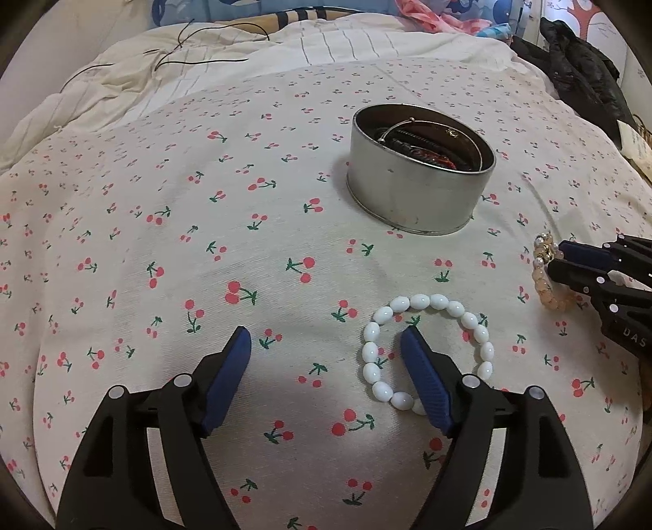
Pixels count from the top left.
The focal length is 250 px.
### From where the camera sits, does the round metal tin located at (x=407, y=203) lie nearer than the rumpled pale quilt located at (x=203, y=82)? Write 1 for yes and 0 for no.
1

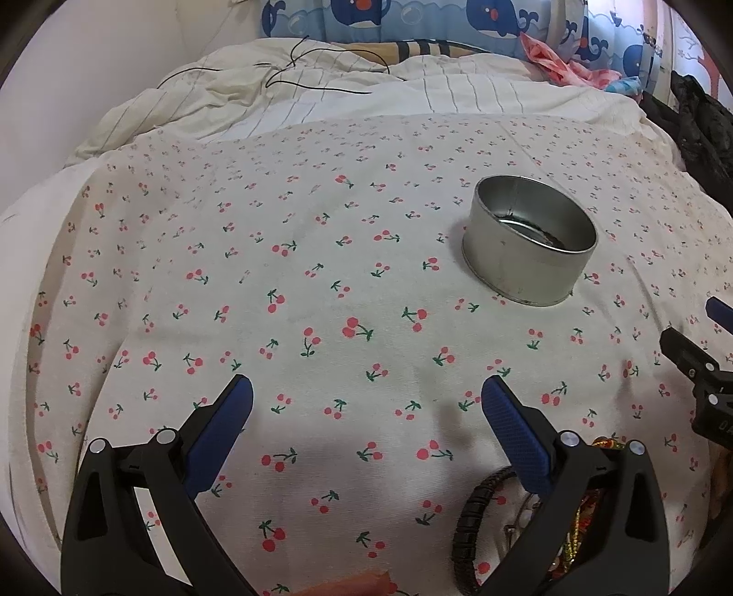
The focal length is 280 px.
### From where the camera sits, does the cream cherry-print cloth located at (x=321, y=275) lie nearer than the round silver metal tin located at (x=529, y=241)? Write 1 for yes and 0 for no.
0

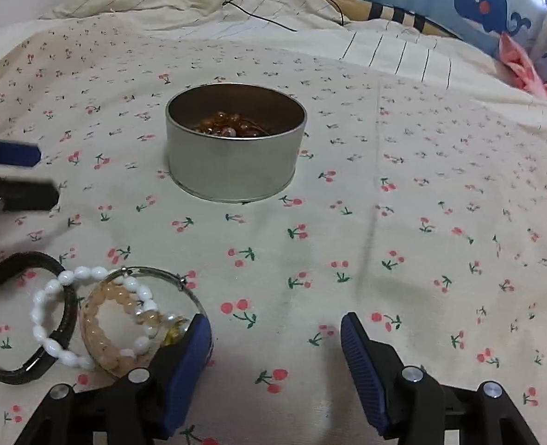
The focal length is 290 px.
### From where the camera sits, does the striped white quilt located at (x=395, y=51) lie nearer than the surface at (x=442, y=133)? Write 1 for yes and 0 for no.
0

